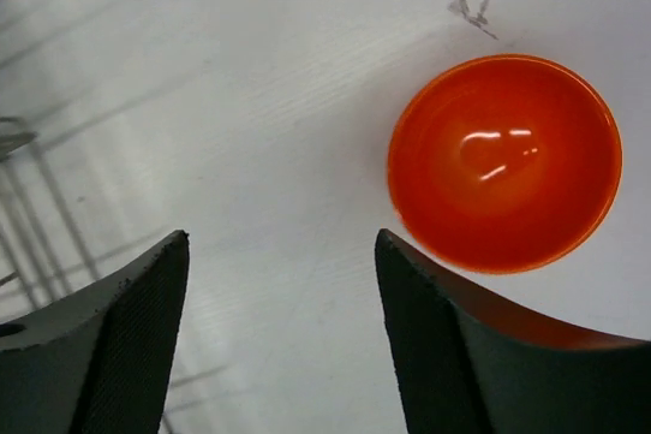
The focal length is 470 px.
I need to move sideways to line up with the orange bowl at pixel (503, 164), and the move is 5.0 inches to the right.
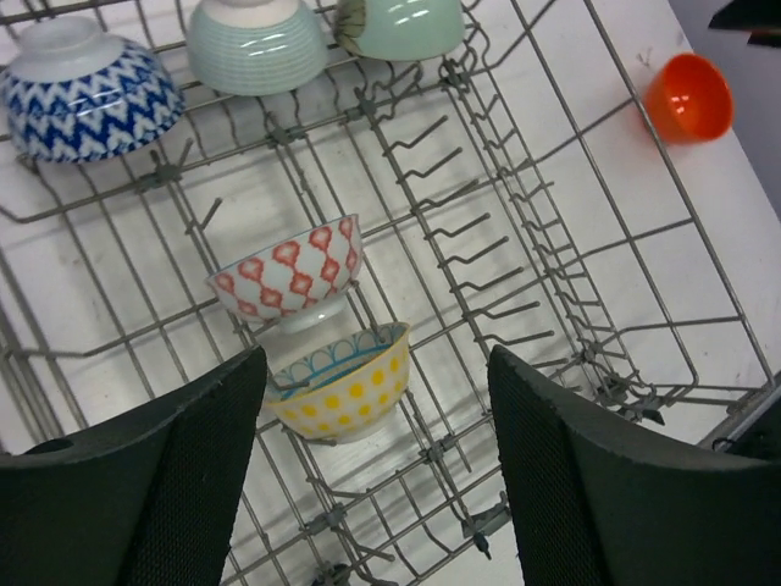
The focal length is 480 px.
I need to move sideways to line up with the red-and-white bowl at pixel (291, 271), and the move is 2.2 inches to the left.
